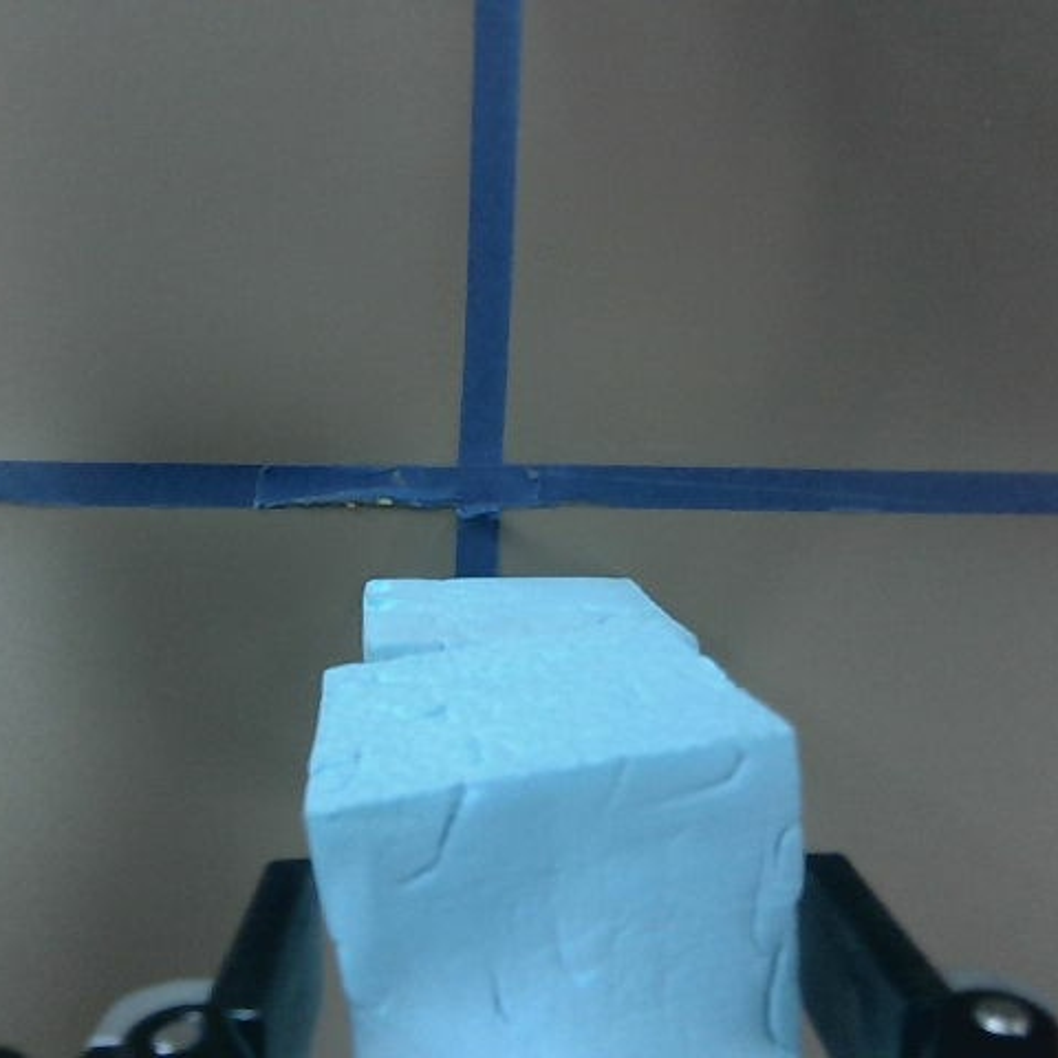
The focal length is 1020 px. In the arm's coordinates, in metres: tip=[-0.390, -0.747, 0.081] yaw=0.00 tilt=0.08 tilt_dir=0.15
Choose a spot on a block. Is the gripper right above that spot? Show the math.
Block: at (552, 821)
Where the gripper would land: (552, 899)
Offset right in the picture ≈ -0.003 m
Offset up in the picture ≈ 0.024 m
Picture right, in the arm's axes = (cos(yaw), sin(yaw)) = (cos(0.00), sin(0.00)) = (1.000, 0.000)
Picture up, in the arm's axes = (-sin(yaw), cos(yaw)) = (0.000, 1.000)
Move = offset right × picture right + offset up × picture up = -0.003 × (1.000, 0.000) + 0.024 × (0.000, 1.000) = (-0.003, 0.024) m
Target = tip + move = (-0.390, -0.747) + (-0.003, 0.024) = (-0.393, -0.723) m
Length of the move = √((-0.003)² + 0.024²) = 0.024 m
Lined up (within 0.02 m)? 0.024 ≥ 0.02, so no
